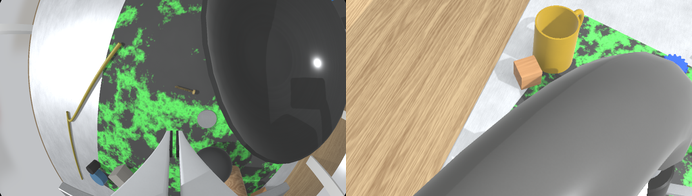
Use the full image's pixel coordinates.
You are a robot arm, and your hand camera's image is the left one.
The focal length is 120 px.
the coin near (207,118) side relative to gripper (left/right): right
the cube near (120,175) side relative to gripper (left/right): left
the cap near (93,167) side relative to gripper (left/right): left
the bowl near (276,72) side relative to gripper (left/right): right
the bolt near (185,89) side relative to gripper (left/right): right
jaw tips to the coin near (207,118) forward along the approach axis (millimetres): 49
